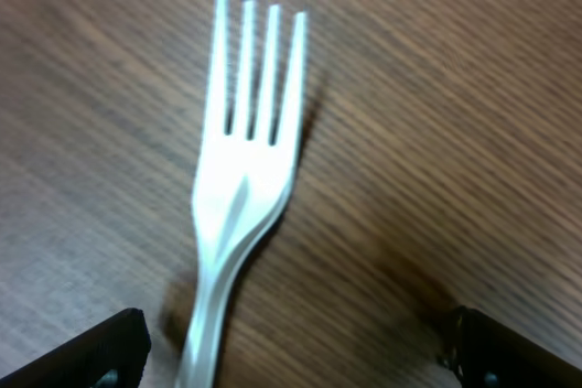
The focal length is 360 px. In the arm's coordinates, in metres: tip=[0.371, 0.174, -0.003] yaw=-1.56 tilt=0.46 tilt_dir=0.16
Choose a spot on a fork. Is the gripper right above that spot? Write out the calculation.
Fork: pixel (245, 174)
Spot straight below the gripper: (302, 316)
Gap right in the image ≈ -0.017 m
Gap up in the image ≈ 0.040 m
Image right, in the arm's axes = (cos(yaw), sin(yaw)) = (cos(-1.56), sin(-1.56)) = (0.011, -1.000)
Image up, in the arm's axes = (-sin(yaw), cos(yaw)) = (1.000, 0.011)
Move = gap right * image right + gap up * image up = -0.017 * (0.011, -1.000) + 0.040 * (1.000, 0.011) = (0.040, 0.017) m
Target = tip + move = (0.371, 0.174) + (0.040, 0.017) = (0.411, 0.191) m
Distance to move = sqrt(0.040^2 + 0.017^2) = 0.043 m
Lined up (within 0.02 m)? 0.043 >= 0.02, so no
